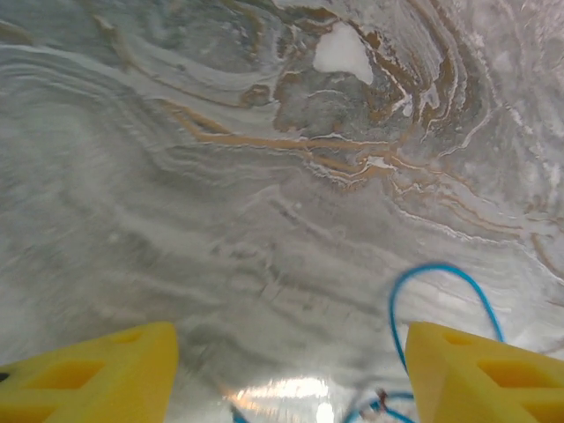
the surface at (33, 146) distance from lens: 8.6 cm
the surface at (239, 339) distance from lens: 10.4 cm
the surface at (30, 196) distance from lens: 8.6 cm
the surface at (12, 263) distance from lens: 8.5 cm
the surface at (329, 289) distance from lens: 11.2 cm
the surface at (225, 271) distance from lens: 10.2 cm
